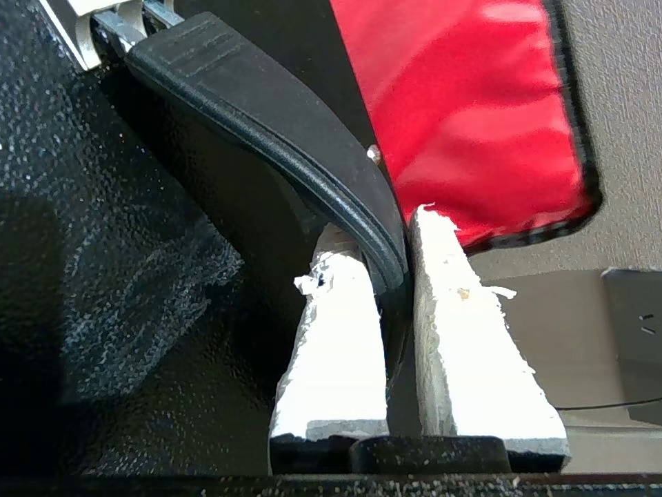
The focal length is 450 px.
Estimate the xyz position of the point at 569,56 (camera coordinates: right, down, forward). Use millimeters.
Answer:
(128, -104, 231)

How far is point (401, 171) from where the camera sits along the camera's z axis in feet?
0.937

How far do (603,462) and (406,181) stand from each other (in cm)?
38.5

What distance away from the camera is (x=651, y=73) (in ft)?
0.713

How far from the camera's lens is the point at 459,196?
0.939ft

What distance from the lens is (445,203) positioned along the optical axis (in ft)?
0.960

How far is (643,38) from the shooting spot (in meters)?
0.210

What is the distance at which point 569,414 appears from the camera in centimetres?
42.3

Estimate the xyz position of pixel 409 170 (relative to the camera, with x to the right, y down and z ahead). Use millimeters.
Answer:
(50, -50, 283)

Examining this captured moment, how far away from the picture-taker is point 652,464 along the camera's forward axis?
0.403 metres

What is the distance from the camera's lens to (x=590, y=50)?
22.5cm

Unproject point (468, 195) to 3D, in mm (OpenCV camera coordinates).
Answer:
(90, -35, 284)

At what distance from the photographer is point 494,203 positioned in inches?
11.29
